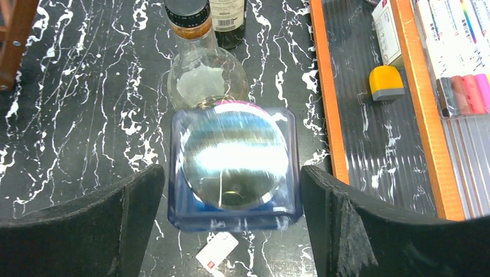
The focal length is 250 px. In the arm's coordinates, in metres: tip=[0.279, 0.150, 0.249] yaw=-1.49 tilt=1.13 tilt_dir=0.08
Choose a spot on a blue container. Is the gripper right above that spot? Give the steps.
Blue container: pixel (233, 183)
Going straight down, the gripper lands at: (232, 170)
Error right in the image ~ 0.002 m
Error up in the image ~ -0.010 m
Image right, in the arm's axes = (cos(yaw), sin(yaw)) = (cos(-1.49), sin(-1.49)) = (0.081, -0.997)
Image up, in the arm's axes = (-sin(yaw), cos(yaw)) = (0.997, 0.081)
Move = error right * image right + error up * image up = 0.002 * (0.081, -0.997) + (-0.010) * (0.997, 0.081) = (-0.010, -0.003) m
Target = tip + move = (0.279, 0.150) + (-0.010, -0.003) = (0.269, 0.147) m
Distance to move = sqrt((-0.010)**2 + (-0.003)**2) = 0.010 m
Lined up (within 0.02 m)? 0.010 < 0.02, so yes
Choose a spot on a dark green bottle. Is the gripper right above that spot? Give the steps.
Dark green bottle: pixel (230, 31)
Going straight down, the gripper lands at: (232, 170)
Error right in the image ~ -0.012 m
Error up in the image ~ 0.244 m
Image right, in the arm's axes = (cos(yaw), sin(yaw)) = (cos(-1.49), sin(-1.49)) = (0.081, -0.997)
Image up, in the arm's axes = (-sin(yaw), cos(yaw)) = (0.997, 0.081)
Move = error right * image right + error up * image up = -0.012 * (0.081, -0.997) + 0.244 * (0.997, 0.081) = (0.242, 0.032) m
Target = tip + move = (0.279, 0.150) + (0.242, 0.032) = (0.521, 0.182) m
Distance to move = sqrt(0.242**2 + 0.032**2) = 0.244 m
Lined up (within 0.02 m)? 0.244 >= 0.02, so no
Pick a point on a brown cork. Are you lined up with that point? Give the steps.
Brown cork: pixel (188, 33)
Going straight down, the gripper lands at: (232, 170)
Error right in the image ~ -0.030 m
Error up in the image ~ 0.093 m
Image right, in the arm's axes = (cos(yaw), sin(yaw)) = (cos(-1.49), sin(-1.49)) = (0.081, -0.997)
Image up, in the arm's axes = (-sin(yaw), cos(yaw)) = (0.997, 0.081)
Move = error right * image right + error up * image up = -0.030 * (0.081, -0.997) + 0.093 * (0.997, 0.081) = (0.090, 0.037) m
Target = tip + move = (0.279, 0.150) + (0.090, 0.037) = (0.369, 0.187) m
Distance to move = sqrt(0.090**2 + 0.037**2) = 0.097 m
Lined up (within 0.02 m)? 0.097 >= 0.02, so no
